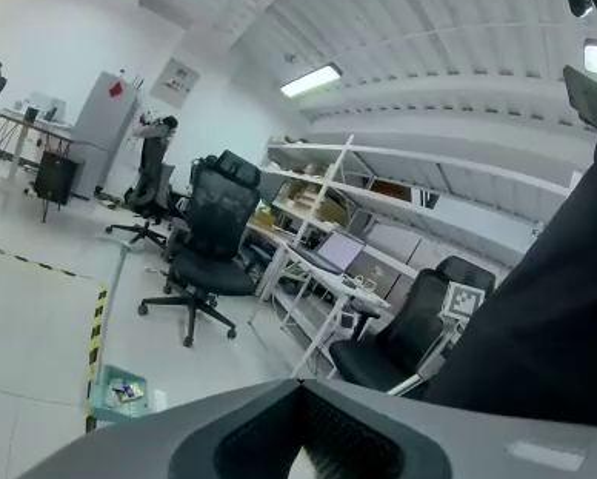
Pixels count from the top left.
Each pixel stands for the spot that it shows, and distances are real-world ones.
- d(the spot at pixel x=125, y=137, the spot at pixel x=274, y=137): 2.29 meters
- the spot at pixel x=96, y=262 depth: 1.43 meters
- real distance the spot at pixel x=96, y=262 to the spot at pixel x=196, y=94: 2.86 meters
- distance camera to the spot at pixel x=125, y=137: 2.72 meters
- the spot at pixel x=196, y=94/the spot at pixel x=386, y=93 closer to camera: The spot at pixel x=386, y=93
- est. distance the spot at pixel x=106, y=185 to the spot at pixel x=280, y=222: 2.60 meters
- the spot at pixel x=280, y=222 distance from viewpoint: 3.53 meters
